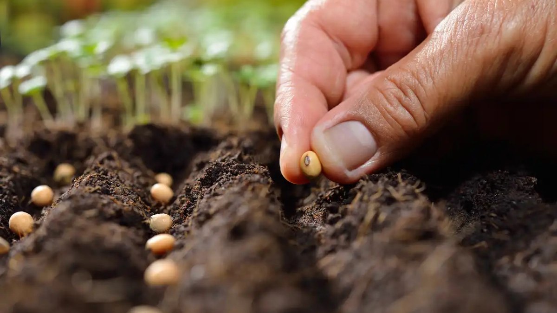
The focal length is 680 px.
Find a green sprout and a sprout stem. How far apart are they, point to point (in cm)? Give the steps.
Green sprout: pixel (91, 76), depth: about 35.6 cm
Sprout stem: pixel (60, 93), depth: about 35.1 cm
Difference in the image plane: about 1.7 cm
Depth difference = 35.6 - 35.1 = 0.5 cm
Distance = sqrt(difference in the image plane^2 + depth difference^2) = sqrt(1.7^2 + 0.5^2) = 1.8 cm
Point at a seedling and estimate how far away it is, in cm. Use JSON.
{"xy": [122, 85], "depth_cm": 33.8}
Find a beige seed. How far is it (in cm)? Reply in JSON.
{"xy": [162, 273], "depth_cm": 18.1}
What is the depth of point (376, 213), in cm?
19.0
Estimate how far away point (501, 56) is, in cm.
21.9
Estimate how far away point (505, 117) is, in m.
0.266
